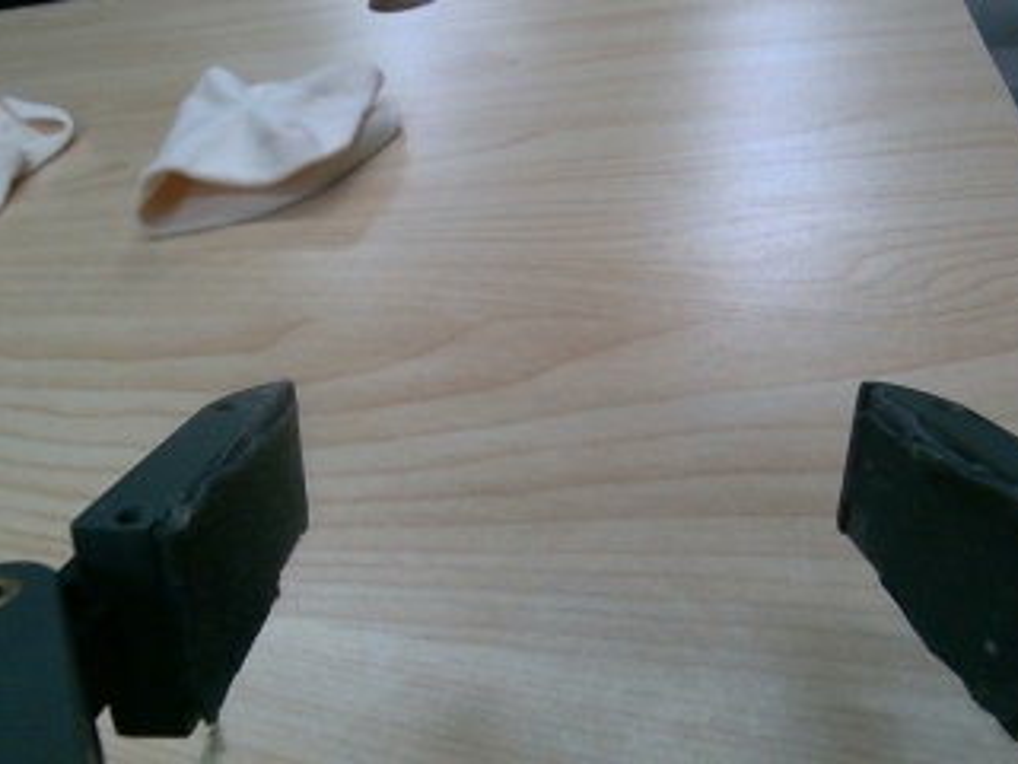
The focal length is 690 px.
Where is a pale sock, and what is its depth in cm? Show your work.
Position in the image: (271, 138)
Endpoints: (153, 159), (396, 110)
Apparent size = √((396 - 153)² + (159 - 110)²) = 248 px
Actual size ≈ 9.2 cm
Distance from the camera = focal length · actual size / apparent size = 690 · 9.2 / 248 = 25.6 cm
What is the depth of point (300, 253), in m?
0.23
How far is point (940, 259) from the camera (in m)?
0.17
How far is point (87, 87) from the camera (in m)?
0.38
